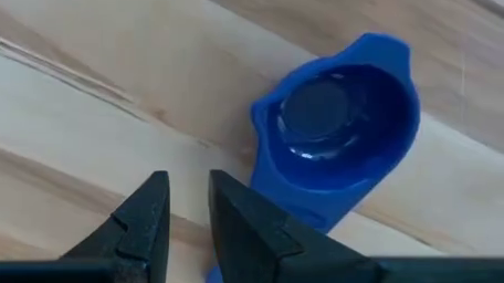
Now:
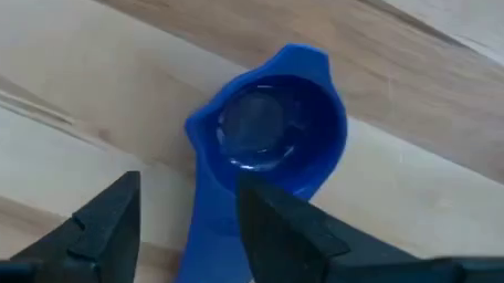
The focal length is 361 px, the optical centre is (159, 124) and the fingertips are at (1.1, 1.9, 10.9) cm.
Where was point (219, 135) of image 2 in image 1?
[279, 122]
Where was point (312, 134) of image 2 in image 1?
[379, 126]
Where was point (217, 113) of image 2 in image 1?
[281, 100]
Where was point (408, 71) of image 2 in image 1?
[484, 63]
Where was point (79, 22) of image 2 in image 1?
out of view
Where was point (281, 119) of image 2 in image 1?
[346, 109]
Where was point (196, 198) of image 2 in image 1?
[251, 184]
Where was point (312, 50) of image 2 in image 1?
[393, 40]
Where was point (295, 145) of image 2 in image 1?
[358, 135]
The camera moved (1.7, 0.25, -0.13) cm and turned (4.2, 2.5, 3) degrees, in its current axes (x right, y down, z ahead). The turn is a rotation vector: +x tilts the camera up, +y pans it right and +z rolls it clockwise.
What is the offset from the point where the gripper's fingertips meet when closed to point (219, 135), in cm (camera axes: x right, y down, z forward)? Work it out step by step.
In image 1: (279, 122)
Lens distortion: small
Corrected for the turn = (279, 122) rotated by (-4.2, -2.5, -3) degrees = (262, 143)
Shift in x = 262 - 219 = 43 px
Pixels from centre = 262 - 159 = 103 px
Depth = (focal length × move right - pixels from centre × move ahead) / shift = (361 × 1.7 - 103 × (-0.13)) / 43 = (613.7 - (-13.39)) / 43 = 627.09 / 43 = 14.6 cm
Right of the camera = (x - centre x) × depth / focal length = (219 - 159) × 14.6 / 361 = 2.4 cm
Down from the camera = (y - centre y) × depth / focal length = (135 - 124) × 14.6 / 361 = 0.4 cm
Offset = (right, down, depth) - fingertips = (2.4, 0.4, 14.6) - (1.1, 1.9, 10.9) = (1.3, -1.5, 3.7) cm
Between the fingers? no
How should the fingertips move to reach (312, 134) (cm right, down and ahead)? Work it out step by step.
In image 1: (379, 126)
Lens distortion: small
Corrected for the turn = (379, 126) rotated by (-4.2, -2.5, -3) degrees = (359, 141)
Shift in x = 359 - 312 = 47 px
Pixels from centre = 359 - 159 = 200 px
Depth = (focal length × move right - pixels from centre × move ahead) / shift = (361 × 1.7 - 200 × (-0.13)) / 47 = (613.7 - (-26)) / 47 = 639.7 / 47 = 13.6 cm
Right of the camera = (x - centre x) × depth / focal length = (312 - 159) × 13.6 / 361 = 5.8 cm
Down from the camera = (y - centre y) × depth / focal length = (134 - 124) × 13.6 / 361 = 0.4 cm
Offset = (right, down, depth) - fingertips = (5.8, 0.4, 13.6) - (1.1, 1.9, 10.9) = (4.7, -1.5, 2.7) cm
Between the fingers? no
